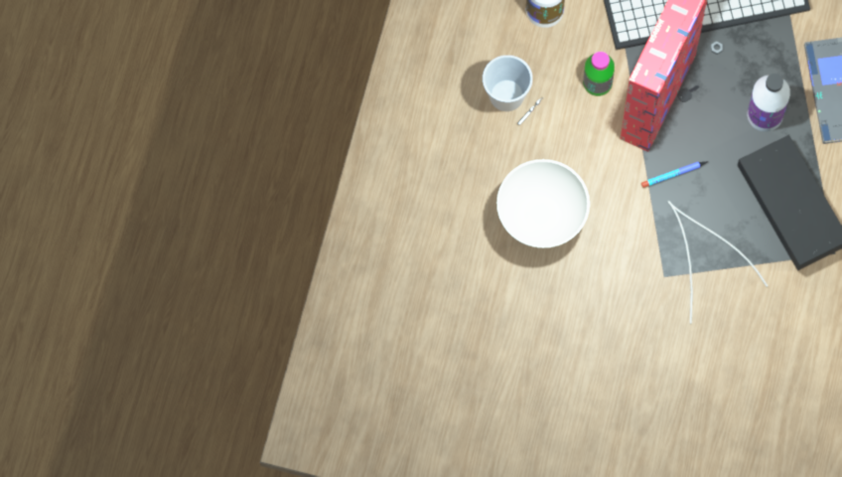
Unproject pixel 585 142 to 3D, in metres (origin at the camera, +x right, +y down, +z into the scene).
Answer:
(0.291, -0.170, 5.032)

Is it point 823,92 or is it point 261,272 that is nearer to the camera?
point 823,92

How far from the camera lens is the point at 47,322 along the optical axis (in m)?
5.603

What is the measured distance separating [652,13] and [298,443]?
1002mm

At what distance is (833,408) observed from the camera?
192.07 inches

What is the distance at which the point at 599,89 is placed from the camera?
5026mm

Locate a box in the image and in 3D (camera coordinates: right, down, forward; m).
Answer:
(661, 71), at (0.403, -0.280, 4.750)

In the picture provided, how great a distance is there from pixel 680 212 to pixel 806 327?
0.299 m

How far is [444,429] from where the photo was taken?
4.878 meters

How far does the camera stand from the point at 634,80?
474.5 cm

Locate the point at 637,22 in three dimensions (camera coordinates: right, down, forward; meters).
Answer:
(0.388, -0.386, 5.081)

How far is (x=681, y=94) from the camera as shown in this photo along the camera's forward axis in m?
5.052

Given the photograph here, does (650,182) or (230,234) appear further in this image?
(230,234)

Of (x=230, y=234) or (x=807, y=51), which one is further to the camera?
(x=230, y=234)

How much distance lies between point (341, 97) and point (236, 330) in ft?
1.726

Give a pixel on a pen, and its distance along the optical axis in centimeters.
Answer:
[672,174], 500.0 centimeters

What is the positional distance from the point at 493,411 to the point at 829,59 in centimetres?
87.8

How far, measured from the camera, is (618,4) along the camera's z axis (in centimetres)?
509.2

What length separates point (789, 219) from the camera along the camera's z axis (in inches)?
194.72
